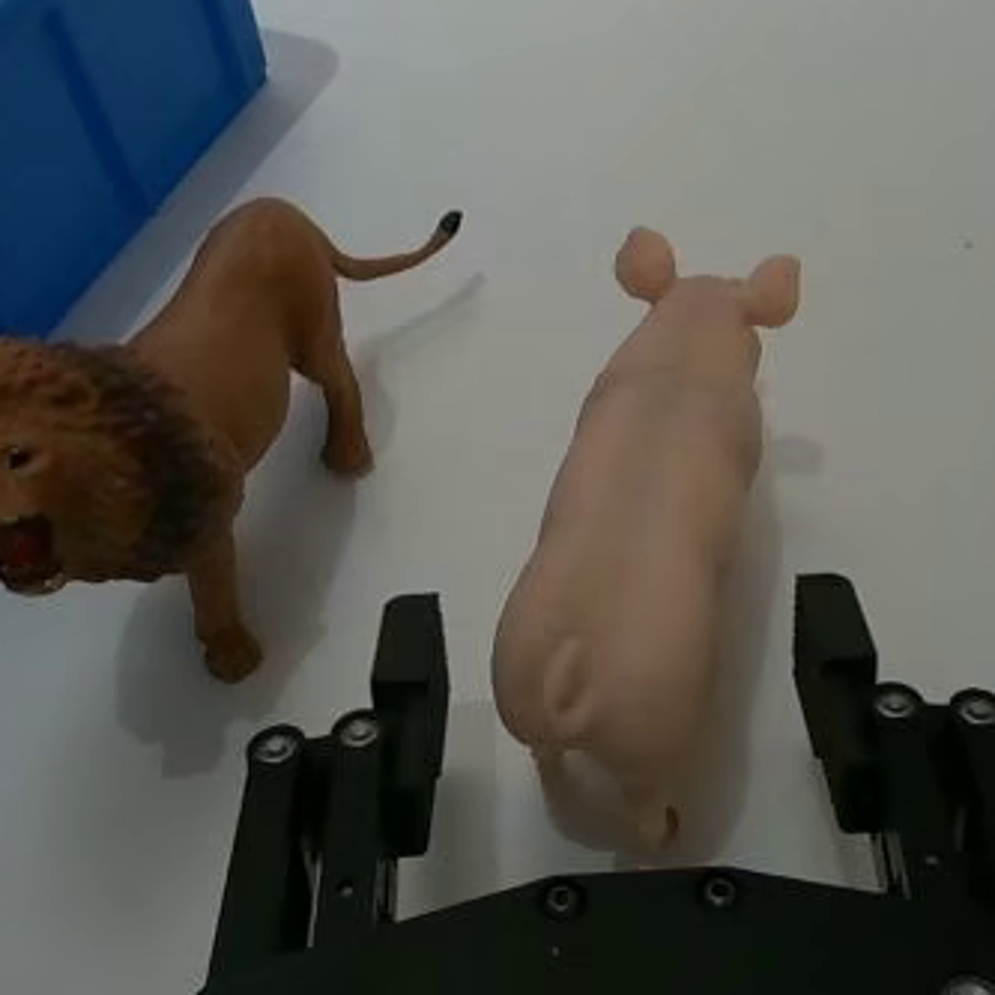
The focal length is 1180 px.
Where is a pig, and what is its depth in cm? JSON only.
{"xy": [608, 625], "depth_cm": 14.8}
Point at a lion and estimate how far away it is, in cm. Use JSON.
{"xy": [85, 461], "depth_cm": 15.1}
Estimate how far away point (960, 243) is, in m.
0.260
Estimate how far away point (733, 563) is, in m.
0.208
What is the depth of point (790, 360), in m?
0.239
